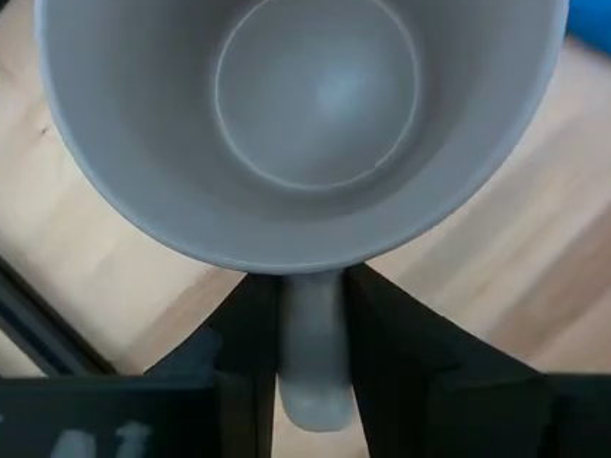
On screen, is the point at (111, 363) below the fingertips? yes
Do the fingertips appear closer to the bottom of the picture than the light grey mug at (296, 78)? yes
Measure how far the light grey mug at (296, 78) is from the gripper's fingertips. 5.3 centimeters
